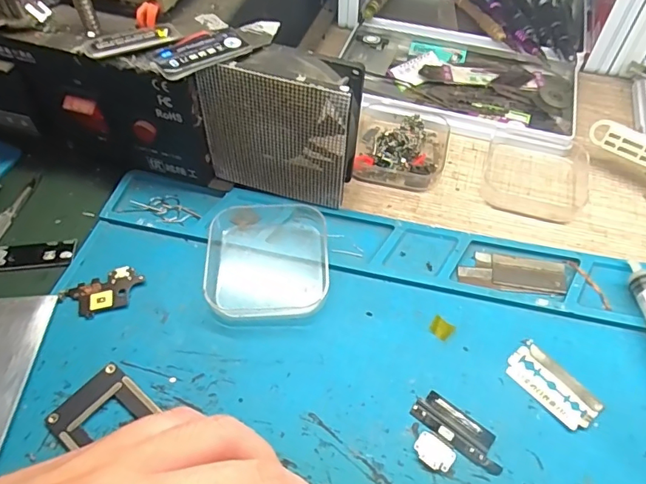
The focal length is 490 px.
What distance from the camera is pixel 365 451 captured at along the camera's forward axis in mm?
210

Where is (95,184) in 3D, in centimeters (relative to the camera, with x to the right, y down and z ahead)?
(-13.8, -3.5, 29.9)

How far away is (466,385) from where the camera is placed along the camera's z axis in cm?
22.6

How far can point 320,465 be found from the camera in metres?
0.21

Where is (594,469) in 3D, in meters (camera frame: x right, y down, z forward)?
(0.116, 0.097, 0.205)

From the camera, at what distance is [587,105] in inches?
13.95

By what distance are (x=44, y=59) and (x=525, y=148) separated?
0.945 ft

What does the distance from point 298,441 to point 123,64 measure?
7.53 inches

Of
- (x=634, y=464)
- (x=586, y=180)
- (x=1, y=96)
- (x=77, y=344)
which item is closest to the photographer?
(x=634, y=464)

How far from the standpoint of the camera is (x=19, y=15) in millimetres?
239

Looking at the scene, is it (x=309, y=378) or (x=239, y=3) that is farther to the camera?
(x=239, y=3)

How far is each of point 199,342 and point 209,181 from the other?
9.9 cm

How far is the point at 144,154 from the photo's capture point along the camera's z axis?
0.28m

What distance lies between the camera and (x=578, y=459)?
0.680 feet

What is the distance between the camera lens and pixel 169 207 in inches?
11.33

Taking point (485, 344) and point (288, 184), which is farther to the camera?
point (288, 184)

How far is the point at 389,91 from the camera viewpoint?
0.36m

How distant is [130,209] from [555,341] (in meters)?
0.24

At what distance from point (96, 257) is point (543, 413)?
0.782 ft

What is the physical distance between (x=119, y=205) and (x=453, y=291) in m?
0.20

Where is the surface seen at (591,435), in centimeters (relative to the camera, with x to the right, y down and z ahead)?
(11.9, 8.6, 21.3)

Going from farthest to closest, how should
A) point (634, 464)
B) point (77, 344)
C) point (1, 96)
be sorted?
point (1, 96) > point (77, 344) > point (634, 464)

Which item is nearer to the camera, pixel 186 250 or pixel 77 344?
pixel 77 344
